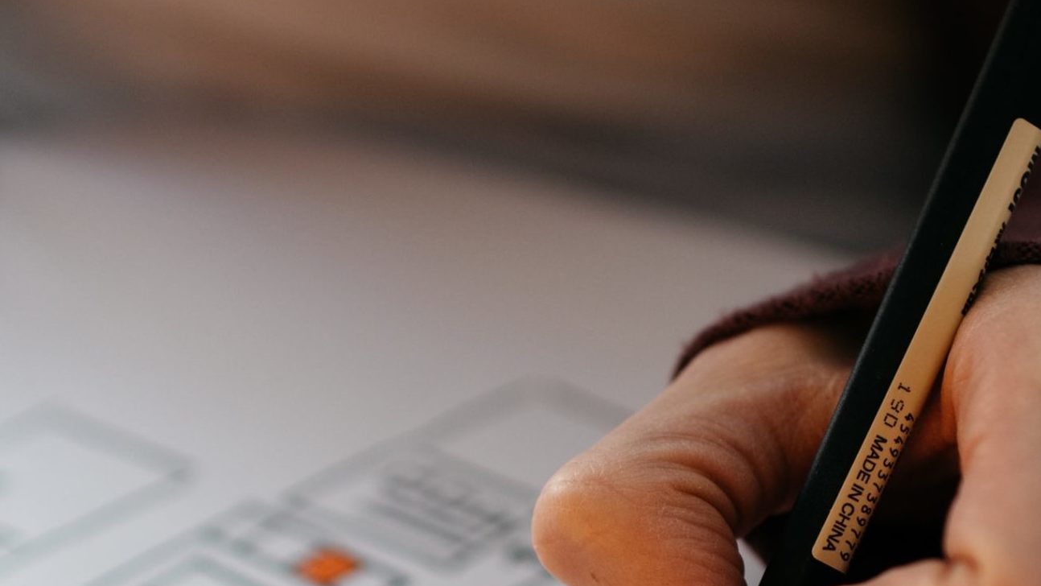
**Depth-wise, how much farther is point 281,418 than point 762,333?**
82 mm

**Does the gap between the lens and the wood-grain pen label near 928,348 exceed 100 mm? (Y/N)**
Y

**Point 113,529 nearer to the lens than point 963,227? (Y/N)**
N

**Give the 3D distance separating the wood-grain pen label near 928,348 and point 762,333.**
39 mm

